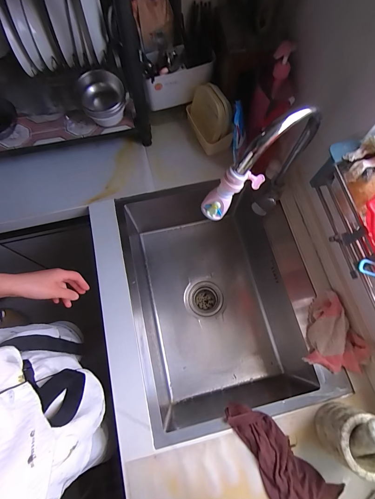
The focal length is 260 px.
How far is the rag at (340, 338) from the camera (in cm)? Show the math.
Edge pixels: (333, 290), (333, 373)
Physical size ≈ 19.0 cm
Size in pixels = 373 − 290 = 83 px
Distance = focal length × physical size / size in pixels = 260 × 19.0 / 83 = 59.5 cm
